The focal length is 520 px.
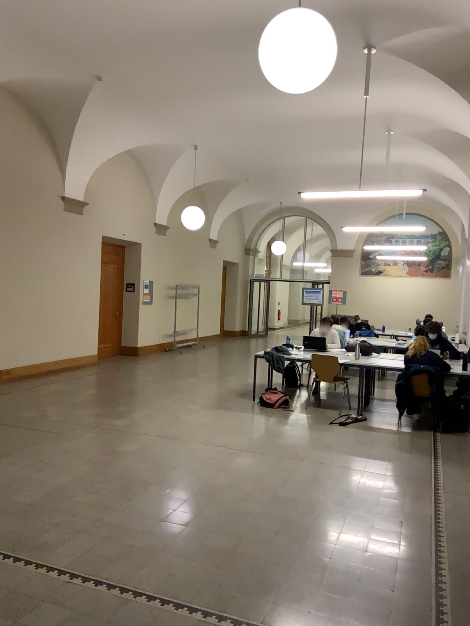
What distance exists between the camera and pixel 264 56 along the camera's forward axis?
124 inches

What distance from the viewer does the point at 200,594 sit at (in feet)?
9.20

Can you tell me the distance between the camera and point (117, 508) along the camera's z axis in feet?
12.5

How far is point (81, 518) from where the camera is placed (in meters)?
3.62

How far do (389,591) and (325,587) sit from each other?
1.17 ft

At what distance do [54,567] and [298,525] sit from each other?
164cm

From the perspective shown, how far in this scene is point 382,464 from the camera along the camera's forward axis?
498 cm

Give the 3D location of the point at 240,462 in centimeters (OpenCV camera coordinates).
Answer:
(6, 148, 493)

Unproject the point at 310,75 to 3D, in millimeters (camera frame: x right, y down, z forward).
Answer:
(475, -1426, 3217)

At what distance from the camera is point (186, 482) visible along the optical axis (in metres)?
4.39

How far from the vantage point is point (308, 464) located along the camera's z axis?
16.2ft

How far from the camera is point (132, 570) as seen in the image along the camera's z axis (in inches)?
118

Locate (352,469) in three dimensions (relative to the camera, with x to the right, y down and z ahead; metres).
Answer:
(1.10, 1.52, 4.84)

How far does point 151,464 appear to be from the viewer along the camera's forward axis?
4.75 metres

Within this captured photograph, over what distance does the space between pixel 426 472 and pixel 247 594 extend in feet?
8.68
